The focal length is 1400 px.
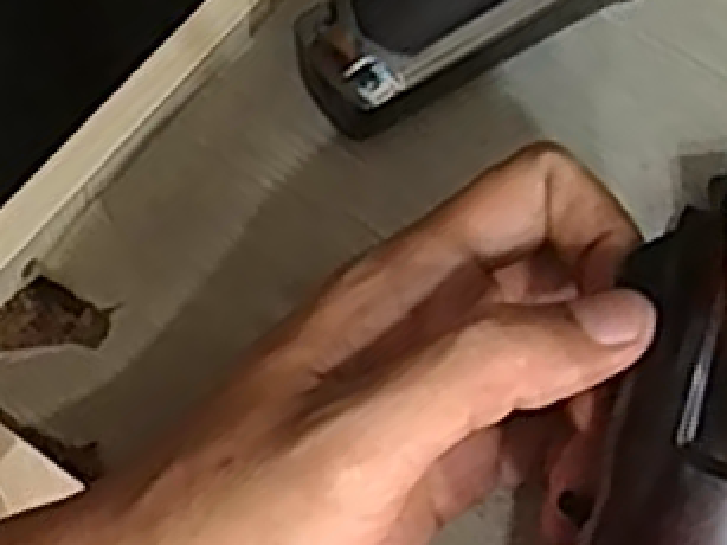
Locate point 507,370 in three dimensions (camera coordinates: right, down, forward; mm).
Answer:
(28, 19, 271)

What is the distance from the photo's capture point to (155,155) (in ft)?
1.305

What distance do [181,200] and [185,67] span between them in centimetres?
3.9

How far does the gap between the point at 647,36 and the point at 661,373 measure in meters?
0.173

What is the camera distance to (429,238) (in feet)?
0.993

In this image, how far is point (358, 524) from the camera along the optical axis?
0.272 m

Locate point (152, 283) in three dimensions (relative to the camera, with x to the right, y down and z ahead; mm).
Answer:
(-58, 3, 381)

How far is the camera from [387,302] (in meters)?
0.296

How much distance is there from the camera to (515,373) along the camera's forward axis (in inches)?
10.65

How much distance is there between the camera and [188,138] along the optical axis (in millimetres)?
401

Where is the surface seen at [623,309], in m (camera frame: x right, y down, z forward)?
(0.052, 0.007, 0.280)

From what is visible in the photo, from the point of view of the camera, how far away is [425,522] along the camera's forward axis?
0.340 m

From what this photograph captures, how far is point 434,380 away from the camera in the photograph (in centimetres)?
27.0

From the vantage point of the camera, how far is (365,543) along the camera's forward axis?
0.276 meters
